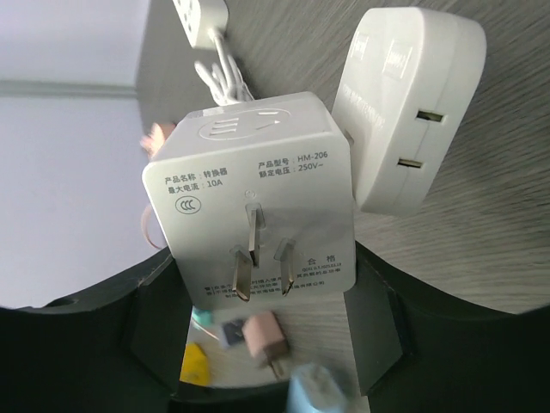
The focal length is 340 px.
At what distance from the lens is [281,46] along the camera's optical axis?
27.3 centimetres

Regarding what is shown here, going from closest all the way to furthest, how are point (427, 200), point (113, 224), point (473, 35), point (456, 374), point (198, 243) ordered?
point (456, 374) < point (473, 35) < point (198, 243) < point (427, 200) < point (113, 224)

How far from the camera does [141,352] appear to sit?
0.085 metres

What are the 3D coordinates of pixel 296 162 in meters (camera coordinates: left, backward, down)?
(-0.006, -0.093, -0.012)

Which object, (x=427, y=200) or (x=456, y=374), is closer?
(x=456, y=374)

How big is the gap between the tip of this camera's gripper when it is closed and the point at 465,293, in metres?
0.102

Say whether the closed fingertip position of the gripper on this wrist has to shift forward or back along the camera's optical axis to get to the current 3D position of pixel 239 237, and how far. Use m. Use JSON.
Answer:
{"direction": "back", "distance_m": 0.046}

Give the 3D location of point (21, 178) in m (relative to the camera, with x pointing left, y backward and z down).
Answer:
(0.552, -0.722, -0.060)

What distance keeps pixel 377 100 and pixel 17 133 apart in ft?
2.914

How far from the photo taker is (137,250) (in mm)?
791

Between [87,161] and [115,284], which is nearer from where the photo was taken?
[115,284]

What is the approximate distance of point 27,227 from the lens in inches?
27.80

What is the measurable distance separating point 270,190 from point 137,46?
2.558 ft

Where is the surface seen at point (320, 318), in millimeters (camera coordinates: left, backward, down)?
(-36, -277, 93)

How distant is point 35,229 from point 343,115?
0.800 metres

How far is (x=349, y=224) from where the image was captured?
10.3 cm

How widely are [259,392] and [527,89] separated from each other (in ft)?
0.844

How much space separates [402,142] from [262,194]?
4.2 centimetres

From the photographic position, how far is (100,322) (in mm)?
66

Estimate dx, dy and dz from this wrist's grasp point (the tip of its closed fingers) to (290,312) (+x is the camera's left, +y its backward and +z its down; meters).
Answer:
(-0.016, -0.171, 0.084)

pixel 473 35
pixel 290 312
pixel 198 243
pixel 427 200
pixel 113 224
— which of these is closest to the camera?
pixel 473 35

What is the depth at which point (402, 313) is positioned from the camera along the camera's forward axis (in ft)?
0.253

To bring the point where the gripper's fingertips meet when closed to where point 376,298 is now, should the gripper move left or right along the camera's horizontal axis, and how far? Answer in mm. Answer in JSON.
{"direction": "right", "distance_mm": 31}

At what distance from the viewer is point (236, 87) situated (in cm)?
30.8

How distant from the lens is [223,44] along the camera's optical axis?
1.156 feet

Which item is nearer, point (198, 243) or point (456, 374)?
point (456, 374)

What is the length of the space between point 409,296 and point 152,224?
80.8cm
